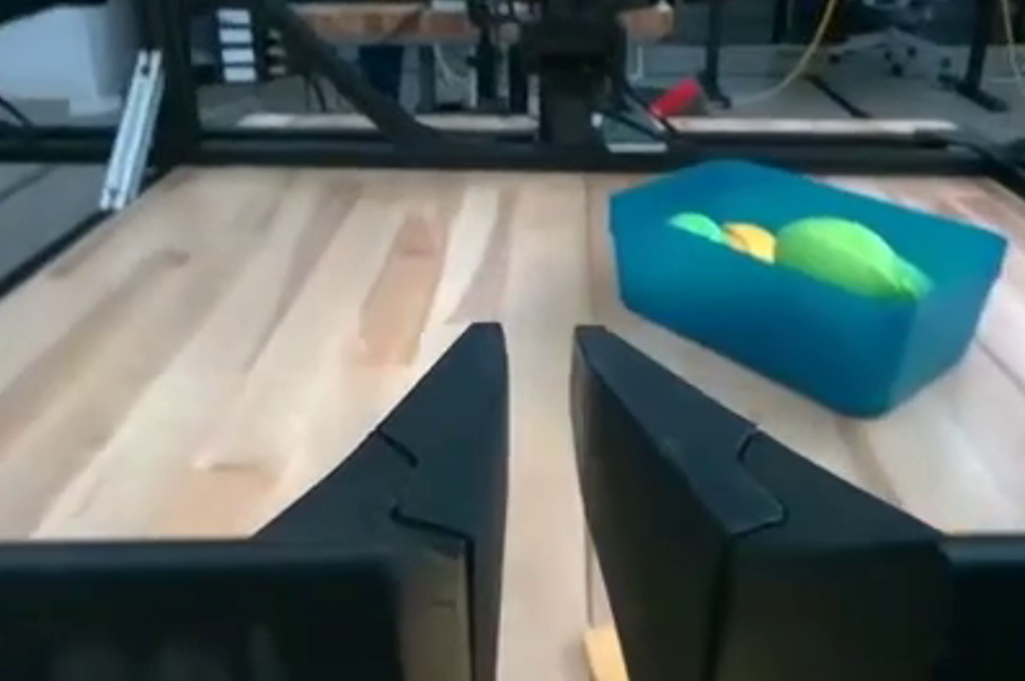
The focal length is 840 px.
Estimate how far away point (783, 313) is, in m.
0.414
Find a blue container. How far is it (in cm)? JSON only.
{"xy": [848, 346], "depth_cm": 39.2}
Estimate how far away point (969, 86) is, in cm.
445.7
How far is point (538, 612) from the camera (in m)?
0.299
